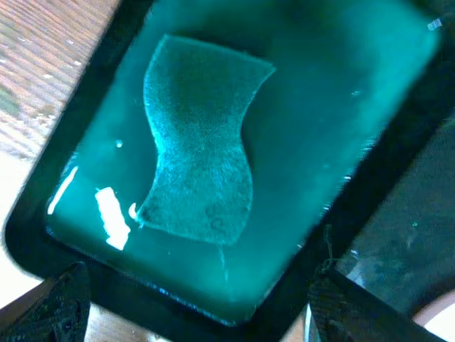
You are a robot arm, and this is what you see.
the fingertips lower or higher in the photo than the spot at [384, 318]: Higher.
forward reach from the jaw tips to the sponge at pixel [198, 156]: 101 millimetres.
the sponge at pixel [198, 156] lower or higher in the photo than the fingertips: Higher.
